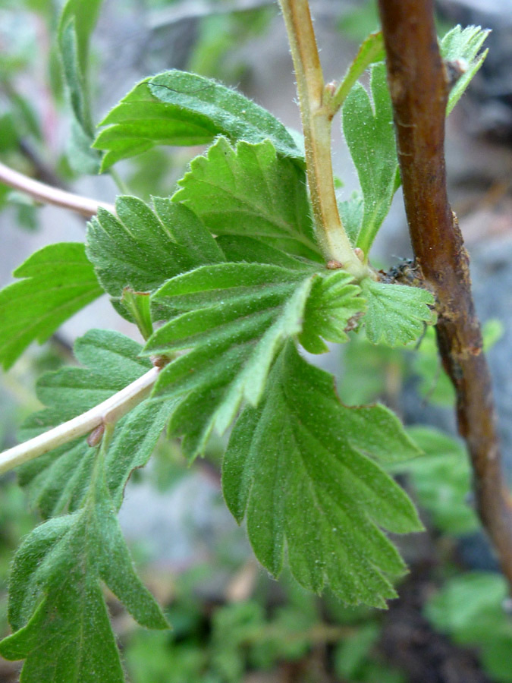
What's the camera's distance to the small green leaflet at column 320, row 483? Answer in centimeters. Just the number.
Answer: 8.5
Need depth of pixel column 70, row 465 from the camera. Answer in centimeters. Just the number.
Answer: 9.9
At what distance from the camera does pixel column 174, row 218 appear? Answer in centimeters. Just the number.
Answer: 8.5
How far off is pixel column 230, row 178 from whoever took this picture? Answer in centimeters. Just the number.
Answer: 8.6
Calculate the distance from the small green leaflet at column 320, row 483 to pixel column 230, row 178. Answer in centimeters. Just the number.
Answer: 3.5
